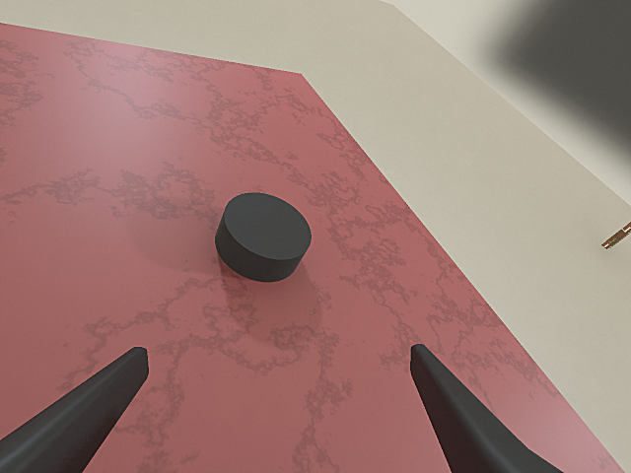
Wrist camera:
Operator: distance camera the cap located at [262, 236]
1) 0.3 ft 2) 0.8 ft 3) 0.5 ft 4) 1.3 ft
Robot: 2
Operator: distance camera the spot at [444, 215]
1) 7.4 ft 2) 0.7 ft 3) 3.4 ft 4) 1.6 ft
Robot: 1
Operator: distance camera the spot at [511, 225]
1) 5.3 ft 2) 8.2 ft
Robot: 2
Operator: distance camera the spot at [69, 249]
1) 0.7 ft 2) 0.4 ft
Robot: 1
Operator: distance camera the spot at [97, 320]
1) 0.3 ft 2) 0.6 ft 3) 0.2 ft 4) 1.1 ft
Robot: 2
Operator: distance camera the spot at [449, 213]
1) 1.9 ft 2) 3.7 ft 3) 7.5 ft
Robot: 3
Operator: Range to the spot at [499, 375]?
1) 0.9 ft 2) 0.6 ft
Robot: 1
